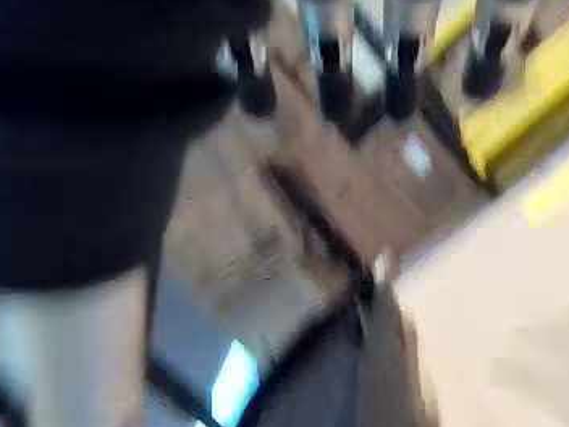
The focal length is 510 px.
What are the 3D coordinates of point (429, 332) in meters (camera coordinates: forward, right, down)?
(0.313, 0.092, 0.076)

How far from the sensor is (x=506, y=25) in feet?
0.373

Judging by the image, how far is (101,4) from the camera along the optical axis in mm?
65

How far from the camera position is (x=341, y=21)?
15.9cm

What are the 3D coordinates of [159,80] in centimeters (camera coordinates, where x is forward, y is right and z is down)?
(7.4, -1.7, -1.8)

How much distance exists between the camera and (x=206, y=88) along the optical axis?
78 millimetres

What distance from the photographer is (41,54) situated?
0.071 m

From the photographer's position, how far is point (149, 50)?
0.230 ft

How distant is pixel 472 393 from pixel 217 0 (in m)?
0.221

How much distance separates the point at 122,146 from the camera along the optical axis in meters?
0.077

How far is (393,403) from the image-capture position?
22.8 centimetres

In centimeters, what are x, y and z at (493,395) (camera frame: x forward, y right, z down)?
(22.0, 9.5, 8.3)

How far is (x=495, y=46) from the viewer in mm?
121
